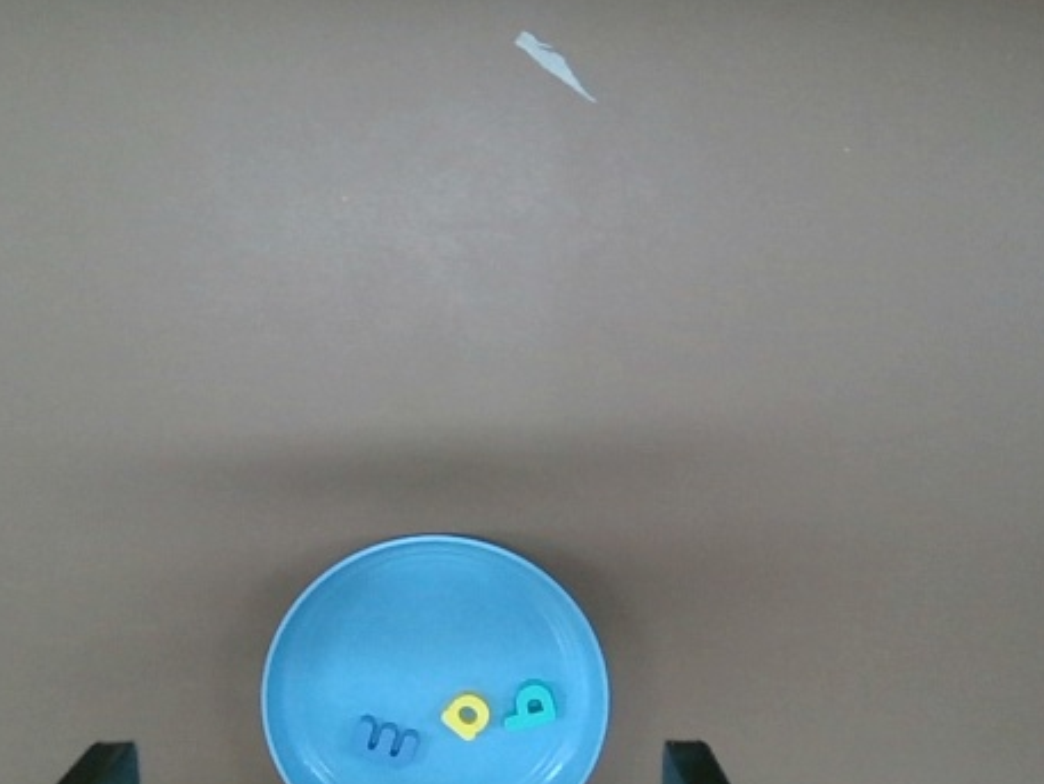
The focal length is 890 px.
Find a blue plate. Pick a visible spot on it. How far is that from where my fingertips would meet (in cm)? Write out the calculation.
Where the fingertips would meet: at (403, 761), depth ≈ 16.4 cm
Blue plate: at (435, 700), depth ≈ 52.4 cm
Forward = object depth - fingertip depth = 52.4 - 16.4 = 36.0 cm
Right of the fingertips ≈ -0.4 cm
Down from the fingertips ≈ 10.0 cm
Total distance = √(forward² + right² + down²) = √(36.0² + (-0.4)² + 10.0²) = 37.4 cm
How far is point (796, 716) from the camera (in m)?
0.533
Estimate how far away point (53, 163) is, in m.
0.487
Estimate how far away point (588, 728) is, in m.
0.512
